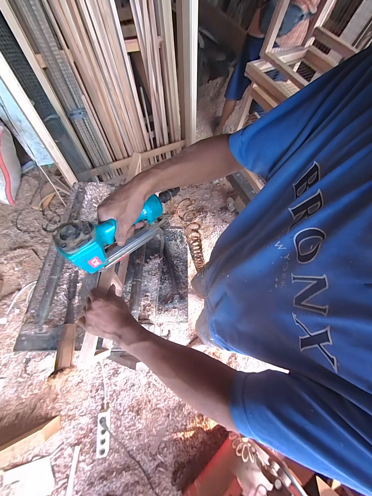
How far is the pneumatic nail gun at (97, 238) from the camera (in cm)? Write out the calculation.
Edge pixels: (54, 232), (179, 191)
Physical size ≈ 27.6 cm
Size in the image = √((179 - 54)² + (232 - 191)²) = 132 px
Focal length ≈ 180 px
Depth = focal length · physical size / size in the image = 180 · 27.6 / 132 = 37.6 cm
